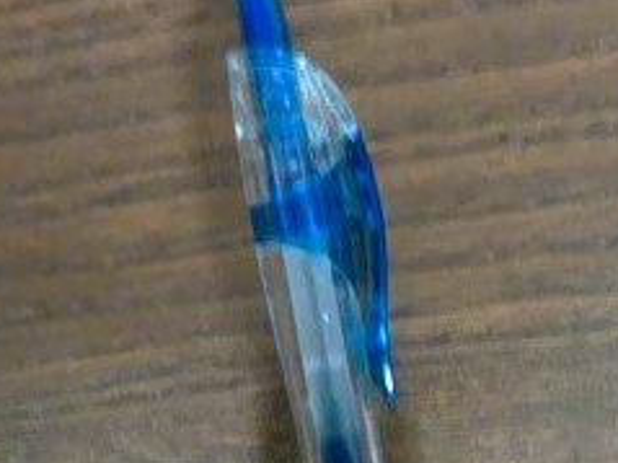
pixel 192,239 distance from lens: 11.6 cm.
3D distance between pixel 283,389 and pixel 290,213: 2.6 cm.
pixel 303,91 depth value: 10.5 cm.
